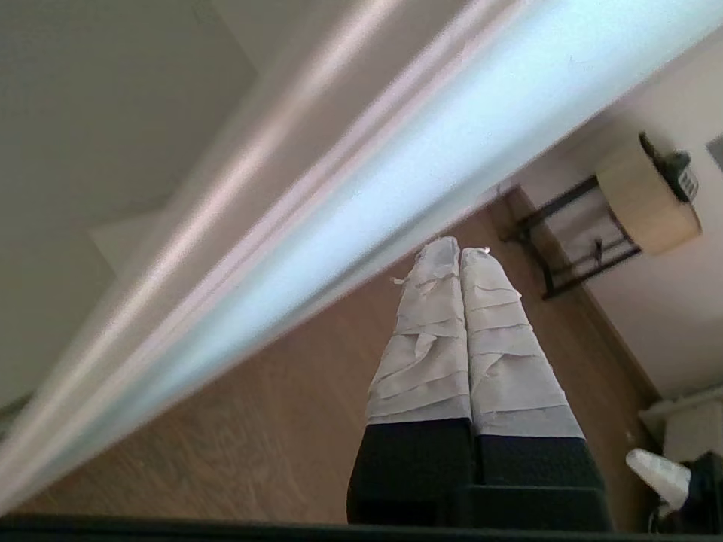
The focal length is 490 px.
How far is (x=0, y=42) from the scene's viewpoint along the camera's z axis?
1.339 ft

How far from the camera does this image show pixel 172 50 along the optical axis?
1.709ft

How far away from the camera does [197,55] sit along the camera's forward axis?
1.770 feet

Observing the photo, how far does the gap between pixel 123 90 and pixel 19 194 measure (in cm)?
15.0

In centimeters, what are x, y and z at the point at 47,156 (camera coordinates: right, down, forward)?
(-22.8, -8.4, 38.0)

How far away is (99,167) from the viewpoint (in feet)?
1.311

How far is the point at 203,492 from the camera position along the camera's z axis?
84.8 centimetres

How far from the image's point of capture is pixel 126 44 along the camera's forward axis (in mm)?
489

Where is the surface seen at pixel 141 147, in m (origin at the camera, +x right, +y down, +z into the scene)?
(-0.184, -0.104, 0.433)

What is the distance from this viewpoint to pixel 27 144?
37.4 centimetres

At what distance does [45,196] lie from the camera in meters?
0.362

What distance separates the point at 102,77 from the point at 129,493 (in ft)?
2.016

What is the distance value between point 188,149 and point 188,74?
0.342 feet

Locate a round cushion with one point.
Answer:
(641, 196)
